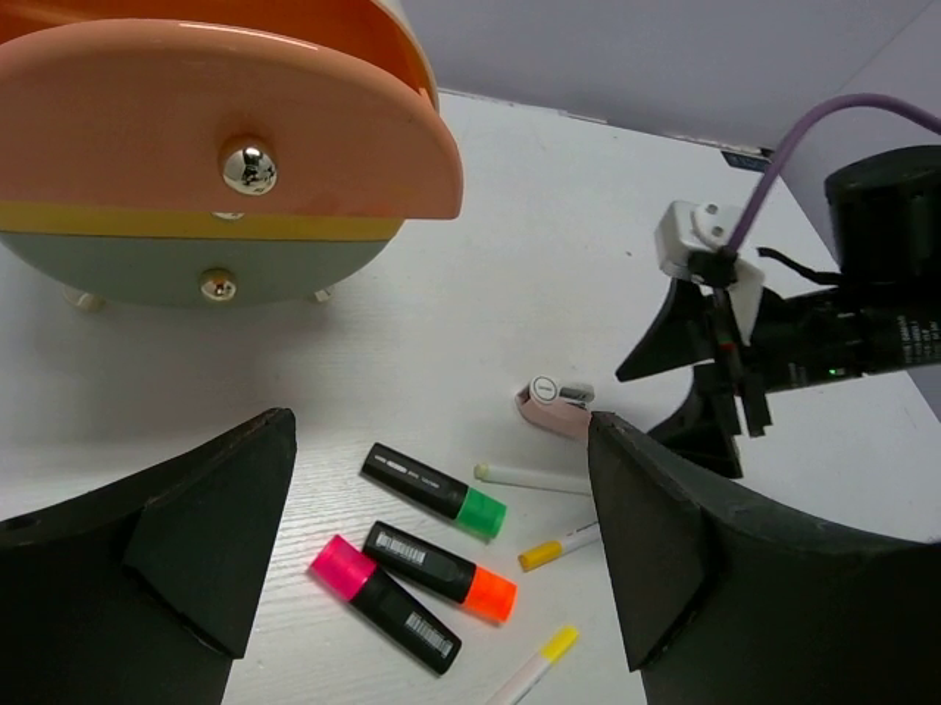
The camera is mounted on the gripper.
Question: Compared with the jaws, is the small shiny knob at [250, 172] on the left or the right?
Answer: That's left.

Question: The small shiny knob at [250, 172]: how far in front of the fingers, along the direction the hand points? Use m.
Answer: About 0.109 meters along the axis.

